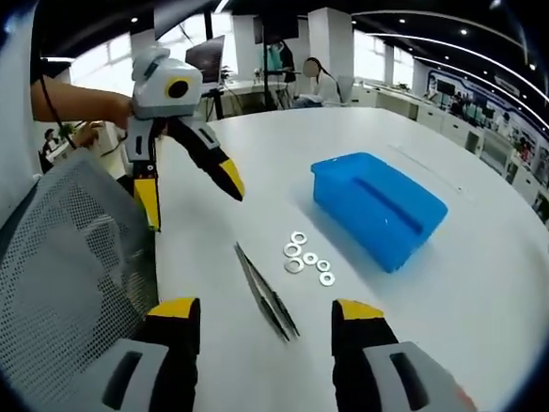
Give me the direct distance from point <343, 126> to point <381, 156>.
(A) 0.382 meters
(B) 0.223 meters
B
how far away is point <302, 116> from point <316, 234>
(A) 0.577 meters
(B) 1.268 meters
A
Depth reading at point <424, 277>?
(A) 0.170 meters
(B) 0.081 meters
A
